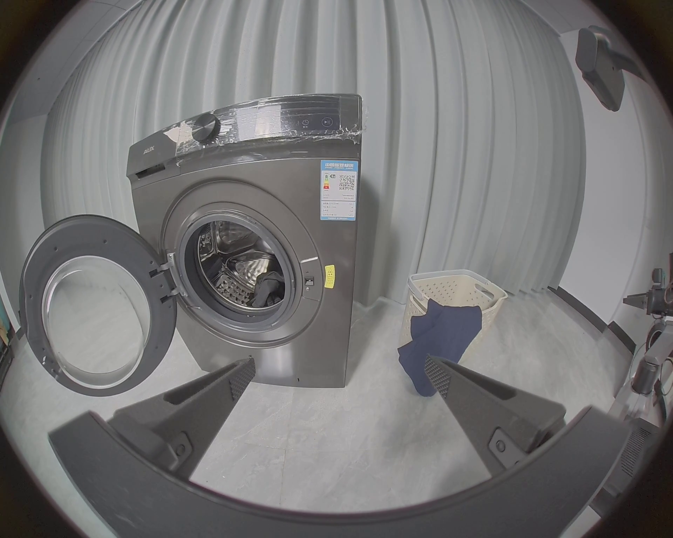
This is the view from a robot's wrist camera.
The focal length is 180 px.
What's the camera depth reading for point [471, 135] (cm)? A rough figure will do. 70
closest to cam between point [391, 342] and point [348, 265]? point [348, 265]
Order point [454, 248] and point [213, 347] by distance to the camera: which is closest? point [213, 347]
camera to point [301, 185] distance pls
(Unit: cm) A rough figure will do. 31
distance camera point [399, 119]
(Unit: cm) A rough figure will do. 70
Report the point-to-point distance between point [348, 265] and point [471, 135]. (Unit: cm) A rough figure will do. 106
